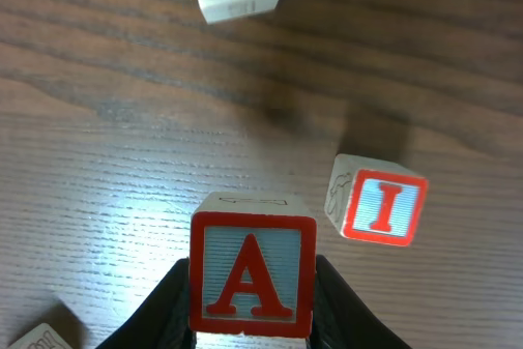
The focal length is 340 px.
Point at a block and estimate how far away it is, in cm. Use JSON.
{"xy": [254, 229], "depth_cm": 7.9}
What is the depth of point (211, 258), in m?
0.079
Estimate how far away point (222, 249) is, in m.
0.079
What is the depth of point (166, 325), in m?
0.061
